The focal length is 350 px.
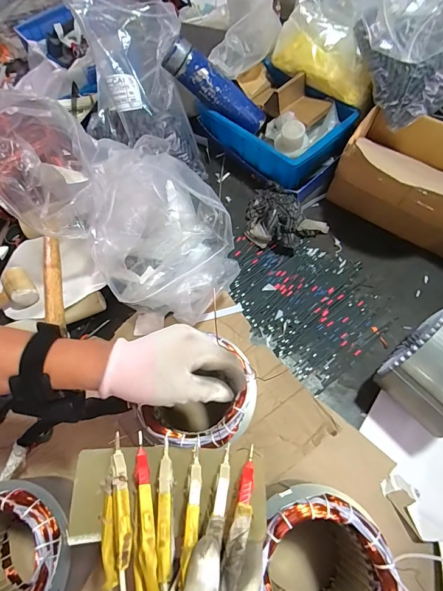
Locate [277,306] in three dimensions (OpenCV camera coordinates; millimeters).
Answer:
(102, 19, 640)

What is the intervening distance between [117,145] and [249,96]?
0.348 m

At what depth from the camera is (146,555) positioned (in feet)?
0.915

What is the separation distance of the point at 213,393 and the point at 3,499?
256 millimetres

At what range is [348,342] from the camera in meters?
0.616

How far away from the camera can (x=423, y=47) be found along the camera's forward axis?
571mm

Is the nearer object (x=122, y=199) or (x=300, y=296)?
(x=122, y=199)

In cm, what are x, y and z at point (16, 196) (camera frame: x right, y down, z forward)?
(-31.5, -15.2, 52.0)

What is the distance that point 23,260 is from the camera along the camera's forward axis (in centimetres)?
65.0

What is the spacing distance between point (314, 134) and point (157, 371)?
63.1 cm

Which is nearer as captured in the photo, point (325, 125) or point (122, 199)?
point (122, 199)

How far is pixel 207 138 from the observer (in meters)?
0.785

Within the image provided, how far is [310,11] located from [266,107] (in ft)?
0.609

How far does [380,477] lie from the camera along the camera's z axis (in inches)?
20.78

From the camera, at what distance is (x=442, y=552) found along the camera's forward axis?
47.8 cm

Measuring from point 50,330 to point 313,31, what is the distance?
0.756 meters

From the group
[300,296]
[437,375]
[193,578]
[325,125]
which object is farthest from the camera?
[325,125]

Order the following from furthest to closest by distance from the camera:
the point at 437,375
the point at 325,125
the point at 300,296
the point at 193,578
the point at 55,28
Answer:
the point at 55,28, the point at 325,125, the point at 300,296, the point at 437,375, the point at 193,578

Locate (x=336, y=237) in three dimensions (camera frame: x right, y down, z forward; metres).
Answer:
(0.232, -0.118, 0.707)

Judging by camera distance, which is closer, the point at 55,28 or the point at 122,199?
the point at 122,199

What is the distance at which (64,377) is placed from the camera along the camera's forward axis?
1.085 ft

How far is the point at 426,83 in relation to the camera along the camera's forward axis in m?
0.605

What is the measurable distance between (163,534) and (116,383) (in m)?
0.130
